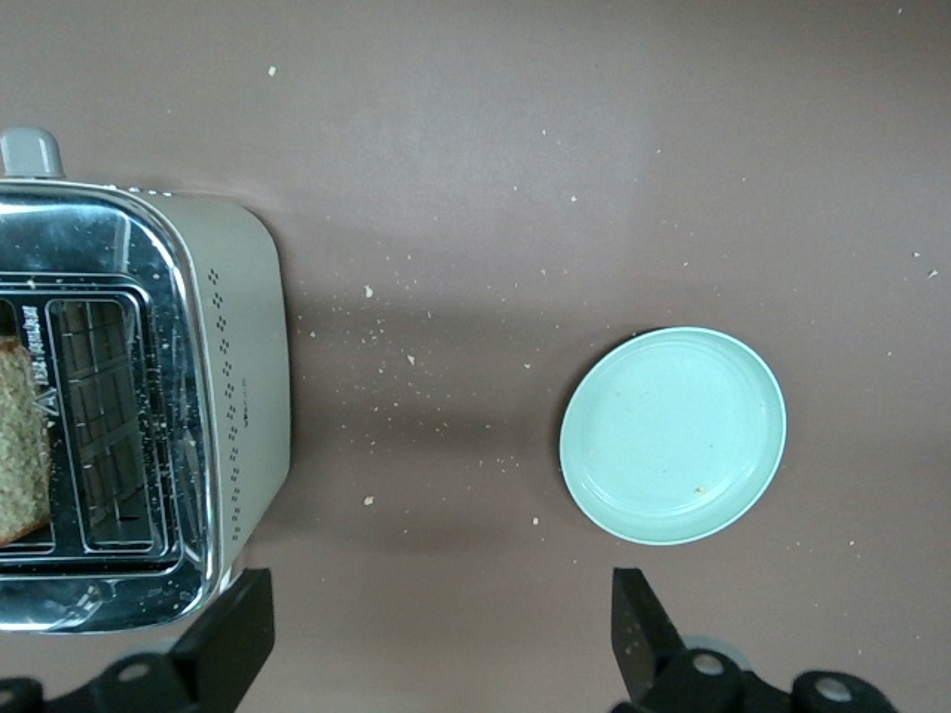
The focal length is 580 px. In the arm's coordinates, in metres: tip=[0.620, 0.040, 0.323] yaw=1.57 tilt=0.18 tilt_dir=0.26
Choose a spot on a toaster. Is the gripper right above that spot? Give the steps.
Toaster: at (238, 385)
Spot straight below the gripper: (449, 337)
Error right in the picture ≈ -0.126 m
Error up in the picture ≈ 0.003 m
Picture right, in the arm's axes = (cos(yaw), sin(yaw)) = (cos(1.57), sin(1.57)) = (0.001, 1.000)
Picture up, in the arm's axes = (-sin(yaw), cos(yaw)) = (-1.000, 0.001)
Move = error right × picture right + error up × picture up = -0.126 × (0.001, 1.000) + 0.003 × (-1.000, 0.001) = (-0.003, -0.126) m
Target = tip + move = (0.620, 0.040) + (-0.003, -0.126) = (0.617, -0.086) m
Length of the move = √((-0.003)² + (-0.126)²) = 0.126 m
Lined up (within 0.02 m)? 0.126 ≥ 0.02, so no
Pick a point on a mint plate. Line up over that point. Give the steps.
Mint plate: at (670, 432)
Spot straight below the gripper: (449, 337)
Error right in the picture ≈ 0.194 m
Error up in the picture ≈ -0.093 m
Picture right, in the arm's axes = (cos(yaw), sin(yaw)) = (cos(1.57), sin(1.57)) = (0.001, 1.000)
Picture up, in the arm's axes = (-sin(yaw), cos(yaw)) = (-1.000, 0.001)
Move = error right × picture right + error up × picture up = 0.194 × (0.001, 1.000) + (-0.093) × (-1.000, 0.001) = (0.093, 0.194) m
Target = tip + move = (0.620, 0.040) + (0.093, 0.194) = (0.713, 0.234) m
Length of the move = √(0.093² + 0.194²) = 0.215 m
Lined up to begin with (within 0.02 m)? 0.215 ≥ 0.02, so no
